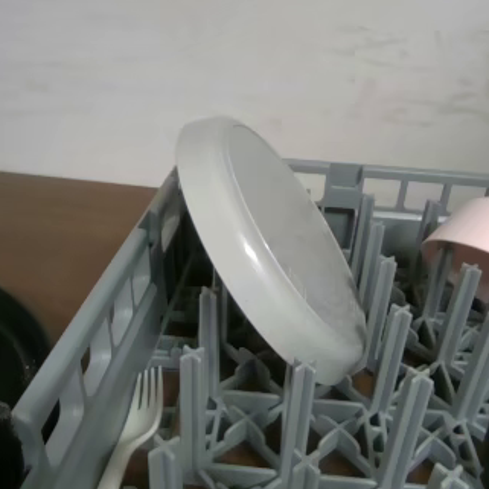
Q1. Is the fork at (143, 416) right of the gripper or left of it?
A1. I'd say left.

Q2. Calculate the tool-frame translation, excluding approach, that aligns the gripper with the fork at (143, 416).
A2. The gripper should go 0.064 meters left and 0.132 meters down.

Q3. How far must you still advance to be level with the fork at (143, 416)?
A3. The fork at (143, 416) is 0.148 meters ahead.

